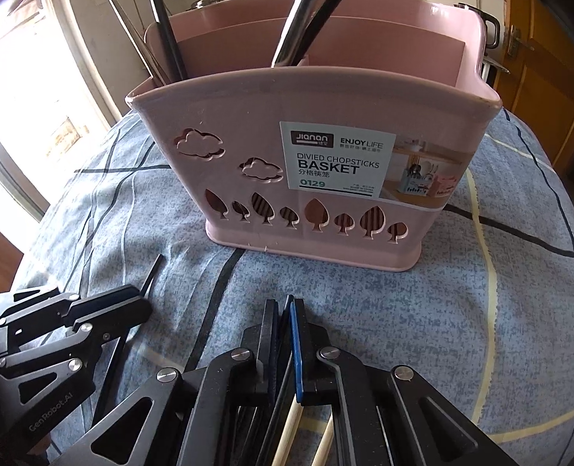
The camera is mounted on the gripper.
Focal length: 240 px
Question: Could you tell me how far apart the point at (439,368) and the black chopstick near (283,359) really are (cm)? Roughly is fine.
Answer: 9 cm

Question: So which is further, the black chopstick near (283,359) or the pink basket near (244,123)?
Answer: the black chopstick

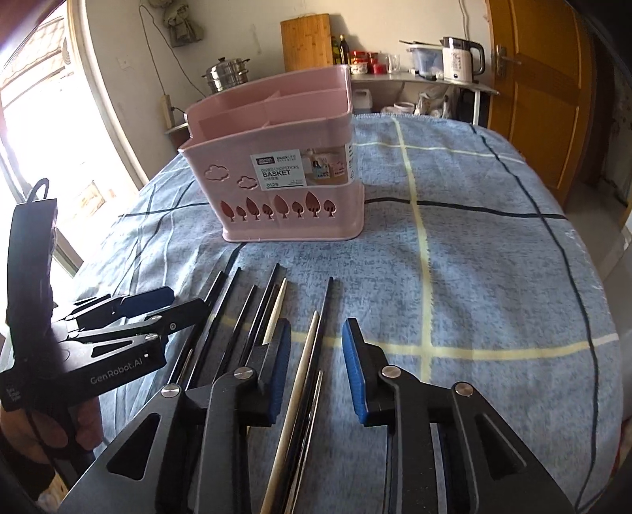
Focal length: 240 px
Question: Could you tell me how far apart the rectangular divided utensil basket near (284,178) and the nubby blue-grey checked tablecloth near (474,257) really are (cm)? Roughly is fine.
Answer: 17 cm

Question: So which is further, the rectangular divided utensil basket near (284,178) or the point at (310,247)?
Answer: the point at (310,247)

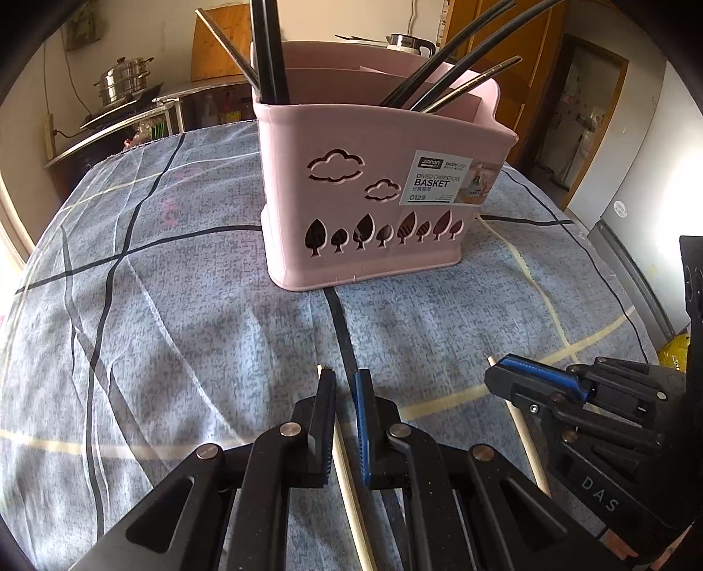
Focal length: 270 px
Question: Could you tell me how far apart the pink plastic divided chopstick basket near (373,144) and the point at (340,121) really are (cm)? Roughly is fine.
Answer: 2 cm

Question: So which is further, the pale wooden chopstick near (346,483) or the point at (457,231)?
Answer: the point at (457,231)

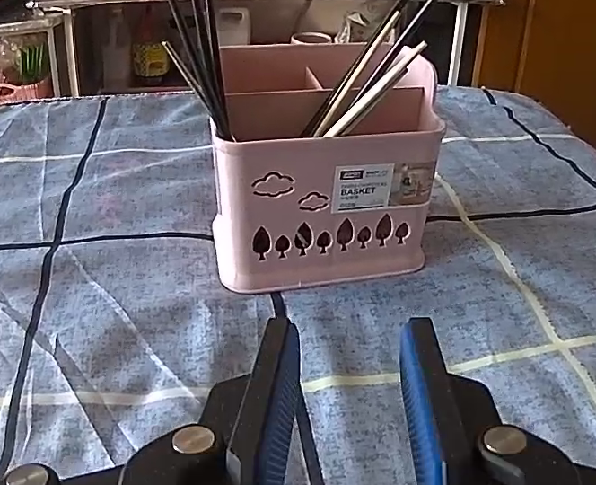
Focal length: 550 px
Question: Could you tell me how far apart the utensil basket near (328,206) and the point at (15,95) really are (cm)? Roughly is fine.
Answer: 119 cm

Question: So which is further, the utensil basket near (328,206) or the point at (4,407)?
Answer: the utensil basket near (328,206)

